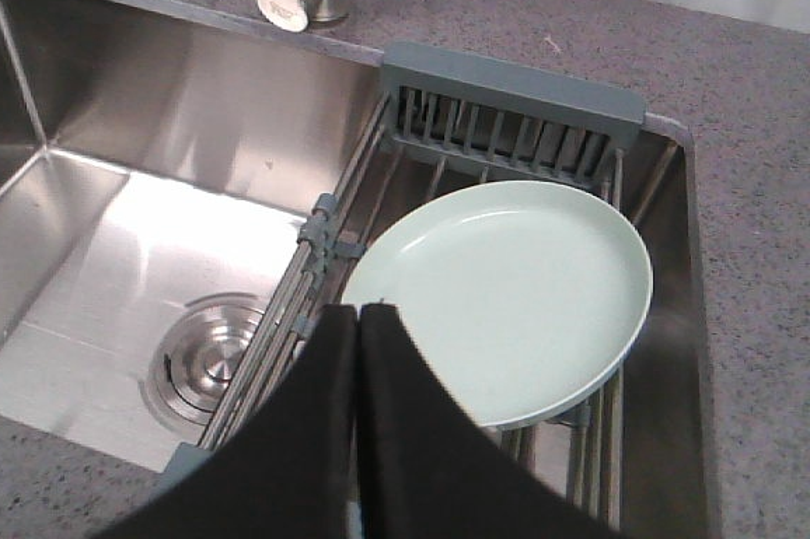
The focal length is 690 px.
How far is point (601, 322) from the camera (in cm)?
37.1
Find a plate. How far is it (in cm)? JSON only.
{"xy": [519, 280], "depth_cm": 42.0}
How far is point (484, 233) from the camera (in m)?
0.46
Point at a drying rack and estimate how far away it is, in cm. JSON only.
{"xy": [471, 118], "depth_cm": 53.1}
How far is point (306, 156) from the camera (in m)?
0.62
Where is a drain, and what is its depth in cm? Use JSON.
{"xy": [201, 350], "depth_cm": 57.6}
